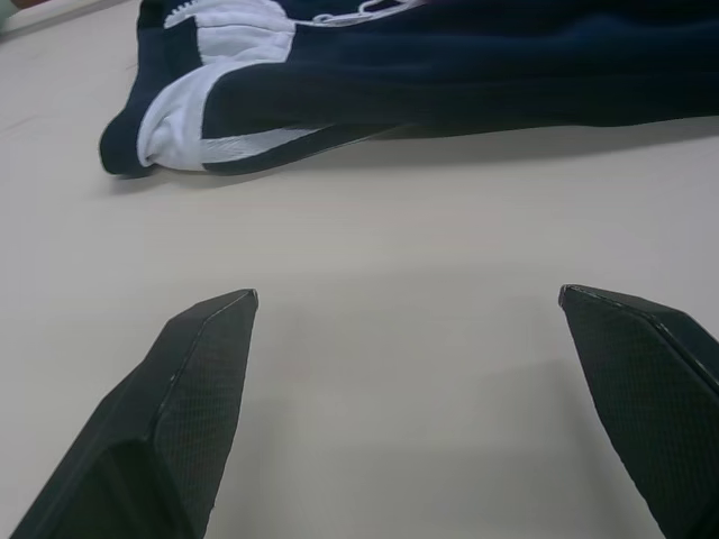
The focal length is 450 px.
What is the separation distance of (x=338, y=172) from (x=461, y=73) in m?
0.061

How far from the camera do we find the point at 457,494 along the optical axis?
93mm

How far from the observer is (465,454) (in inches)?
3.85

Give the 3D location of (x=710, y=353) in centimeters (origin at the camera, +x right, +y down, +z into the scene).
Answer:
(5.2, 1.2, 6.4)

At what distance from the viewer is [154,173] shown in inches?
8.45

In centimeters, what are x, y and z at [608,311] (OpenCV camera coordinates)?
(4.6, 0.8, 8.2)

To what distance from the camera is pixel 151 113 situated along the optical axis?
18.9cm

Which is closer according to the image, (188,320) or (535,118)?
(188,320)

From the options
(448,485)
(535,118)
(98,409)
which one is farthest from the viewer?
(535,118)

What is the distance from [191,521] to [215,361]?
2.4 centimetres

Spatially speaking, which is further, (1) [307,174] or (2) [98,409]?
(1) [307,174]

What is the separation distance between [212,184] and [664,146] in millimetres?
178

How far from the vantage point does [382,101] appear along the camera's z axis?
0.527ft

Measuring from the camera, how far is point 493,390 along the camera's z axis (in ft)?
0.340

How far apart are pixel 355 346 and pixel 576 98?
111 mm

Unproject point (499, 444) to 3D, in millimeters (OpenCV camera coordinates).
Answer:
(30, 38, 95)

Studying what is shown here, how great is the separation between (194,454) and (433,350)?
0.067m

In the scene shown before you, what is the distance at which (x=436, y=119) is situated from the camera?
162 mm

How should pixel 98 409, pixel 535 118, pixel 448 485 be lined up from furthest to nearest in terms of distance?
pixel 535 118 > pixel 448 485 > pixel 98 409

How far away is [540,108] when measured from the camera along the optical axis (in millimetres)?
152

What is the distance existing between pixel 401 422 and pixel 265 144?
0.128m

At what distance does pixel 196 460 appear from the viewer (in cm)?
6.6
